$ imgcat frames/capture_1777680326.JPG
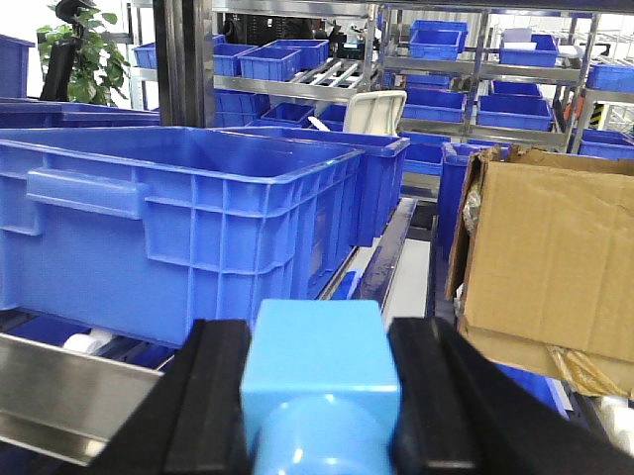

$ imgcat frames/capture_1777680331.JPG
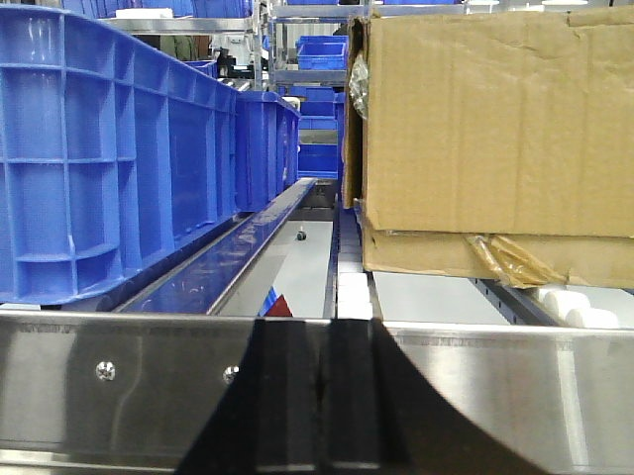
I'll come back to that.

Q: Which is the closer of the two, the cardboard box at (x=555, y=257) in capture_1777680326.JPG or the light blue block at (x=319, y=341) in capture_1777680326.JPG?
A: The light blue block
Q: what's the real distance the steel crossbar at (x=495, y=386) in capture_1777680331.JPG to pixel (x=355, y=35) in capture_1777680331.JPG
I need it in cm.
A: 27.3 cm
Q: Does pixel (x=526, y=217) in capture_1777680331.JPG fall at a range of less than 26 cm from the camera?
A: No
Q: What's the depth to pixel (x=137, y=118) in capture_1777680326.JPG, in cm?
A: 105.5 cm
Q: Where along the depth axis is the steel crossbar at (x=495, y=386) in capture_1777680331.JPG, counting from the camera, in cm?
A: 22.5 cm
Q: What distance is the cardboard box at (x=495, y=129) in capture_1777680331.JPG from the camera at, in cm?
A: 35.8 cm
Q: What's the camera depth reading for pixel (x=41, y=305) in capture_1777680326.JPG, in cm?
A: 45.8 cm
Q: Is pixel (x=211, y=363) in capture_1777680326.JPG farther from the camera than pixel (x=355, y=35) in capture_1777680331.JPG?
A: No
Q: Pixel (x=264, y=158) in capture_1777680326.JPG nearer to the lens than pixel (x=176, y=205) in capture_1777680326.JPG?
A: No
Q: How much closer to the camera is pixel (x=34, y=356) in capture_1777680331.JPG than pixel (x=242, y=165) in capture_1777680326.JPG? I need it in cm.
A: 56.8 cm
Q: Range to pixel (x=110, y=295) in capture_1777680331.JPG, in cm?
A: 30.7 cm
